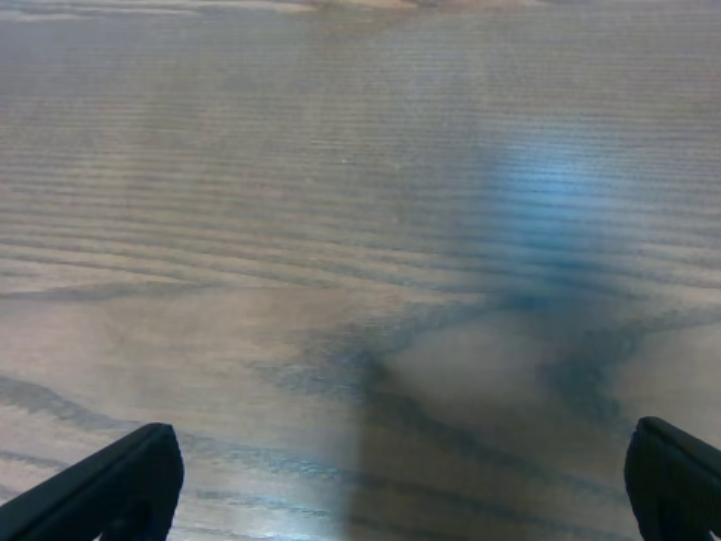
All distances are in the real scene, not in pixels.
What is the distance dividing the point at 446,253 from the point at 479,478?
0.093 m

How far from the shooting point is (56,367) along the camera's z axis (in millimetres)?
220

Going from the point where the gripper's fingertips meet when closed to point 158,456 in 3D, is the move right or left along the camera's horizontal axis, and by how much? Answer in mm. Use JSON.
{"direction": "left", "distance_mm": 43}

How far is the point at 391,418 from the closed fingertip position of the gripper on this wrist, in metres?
0.097

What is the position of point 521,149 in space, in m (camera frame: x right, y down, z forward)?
(0.078, -0.058, 0.231)

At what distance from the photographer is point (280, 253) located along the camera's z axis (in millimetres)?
227

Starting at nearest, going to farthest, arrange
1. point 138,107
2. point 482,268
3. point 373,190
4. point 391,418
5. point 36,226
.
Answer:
point 391,418 → point 482,268 → point 373,190 → point 36,226 → point 138,107

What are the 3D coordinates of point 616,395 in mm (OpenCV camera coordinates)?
(98, 48, 179)

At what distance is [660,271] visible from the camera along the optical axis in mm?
196

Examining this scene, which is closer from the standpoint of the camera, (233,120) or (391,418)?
(391,418)

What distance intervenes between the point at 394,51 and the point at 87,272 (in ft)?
0.637

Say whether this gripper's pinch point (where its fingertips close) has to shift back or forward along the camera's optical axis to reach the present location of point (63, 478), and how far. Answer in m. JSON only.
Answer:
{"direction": "back", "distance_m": 0.021}

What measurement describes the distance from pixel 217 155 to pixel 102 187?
0.199ft

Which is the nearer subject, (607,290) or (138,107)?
(607,290)

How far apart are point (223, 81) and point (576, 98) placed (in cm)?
19.1

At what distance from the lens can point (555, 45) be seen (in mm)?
255

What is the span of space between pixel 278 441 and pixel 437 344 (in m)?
0.073

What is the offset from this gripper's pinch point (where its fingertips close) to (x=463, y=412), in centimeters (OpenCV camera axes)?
(3.4, 2.1, 9.1)

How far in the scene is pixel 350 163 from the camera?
243mm

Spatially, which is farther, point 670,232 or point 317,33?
point 317,33

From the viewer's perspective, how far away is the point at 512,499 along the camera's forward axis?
6.70 inches

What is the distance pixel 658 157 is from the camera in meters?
0.218

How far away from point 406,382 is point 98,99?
0.781 feet

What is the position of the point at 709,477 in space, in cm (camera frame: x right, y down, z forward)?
(4.9, 2.9, 6.4)

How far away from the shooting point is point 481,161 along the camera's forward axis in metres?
0.232

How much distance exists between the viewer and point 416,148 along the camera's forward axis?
9.47 inches

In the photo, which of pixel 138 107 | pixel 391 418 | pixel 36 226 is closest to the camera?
pixel 391 418
